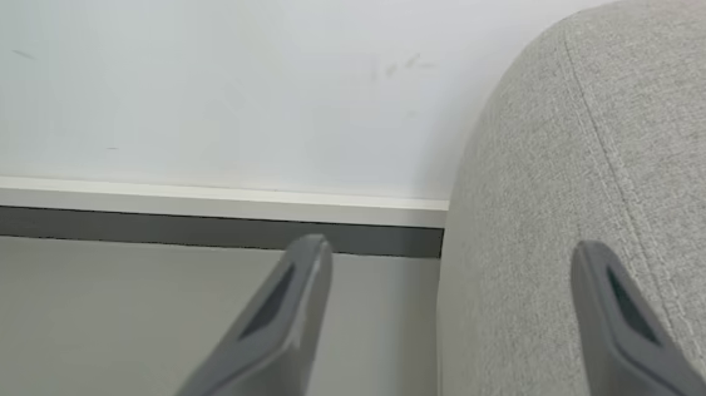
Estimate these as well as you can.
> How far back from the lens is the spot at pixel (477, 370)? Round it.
9 in from the camera.
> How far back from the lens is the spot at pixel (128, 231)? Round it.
25 in from the camera.
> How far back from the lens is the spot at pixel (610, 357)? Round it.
3 in from the camera.
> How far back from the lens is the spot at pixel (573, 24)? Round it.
12 in from the camera.
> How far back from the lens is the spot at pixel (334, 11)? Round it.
19 in from the camera.
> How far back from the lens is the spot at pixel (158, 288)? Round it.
23 in from the camera.
